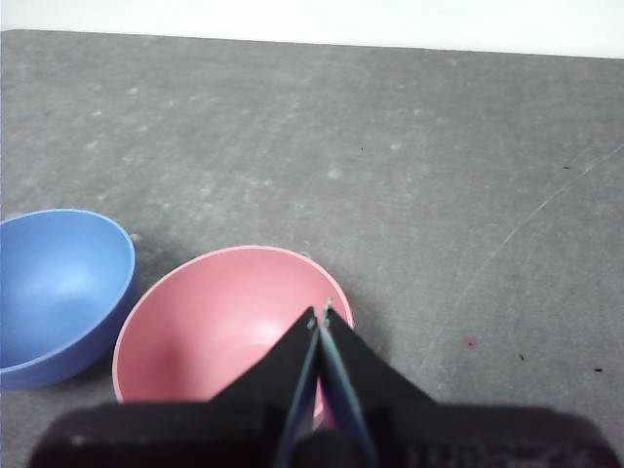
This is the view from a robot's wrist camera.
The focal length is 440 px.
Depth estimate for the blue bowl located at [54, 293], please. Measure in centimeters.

37.9cm

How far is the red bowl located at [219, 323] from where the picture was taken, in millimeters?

341mm

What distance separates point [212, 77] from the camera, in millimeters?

686mm

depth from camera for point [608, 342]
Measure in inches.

13.3in

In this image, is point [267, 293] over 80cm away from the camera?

no

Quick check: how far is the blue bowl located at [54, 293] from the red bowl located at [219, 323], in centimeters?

15.6cm

